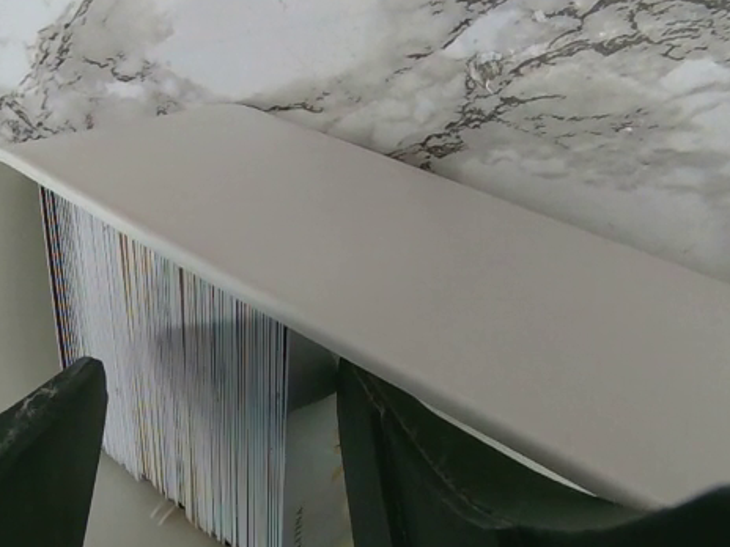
* **closest to lens, the spot at (693,187) or the spot at (246,10):** spot at (693,187)
* **the spot at (16,335) to the spot at (693,187) straight line (cm):** 16.3
* **the spot at (557,46) depth estimate (cm):** 14.4
* **the spot at (707,190) z-depth (cm):** 13.9
* **distance from camera to the spot at (225,381) (cm):** 15.3
* **camera-to-spot at (16,335) distance (cm):** 17.3
* **lens-to-spot at (165,360) distance (cm):** 16.1
* **distance the spot at (557,46) to the spot at (165,360) (cm):** 11.1
